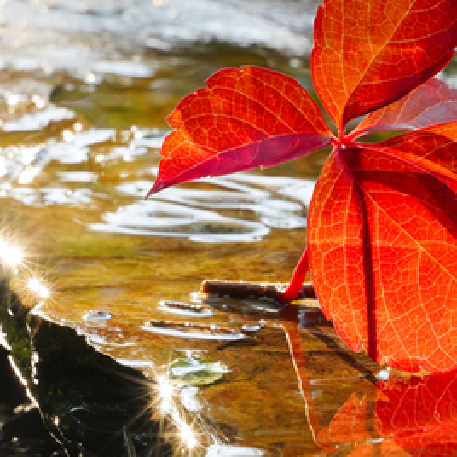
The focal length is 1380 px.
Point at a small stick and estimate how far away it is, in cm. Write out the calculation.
Position in the image: (253, 290)
Edges: (202, 287), (316, 294)
Size in pixels = sqrt((316 - 202)**2 + (294 - 287)**2) = 114 px
Physical size ~ 2.9 cm
Distance = focal length * physical size / size in pixels = 1380 * 2.9 / 114 = 35.1 cm
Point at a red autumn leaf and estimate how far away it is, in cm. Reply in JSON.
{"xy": [444, 183], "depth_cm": 28.6}
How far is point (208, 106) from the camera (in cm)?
28.4
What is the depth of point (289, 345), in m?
0.322
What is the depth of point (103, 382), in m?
0.318
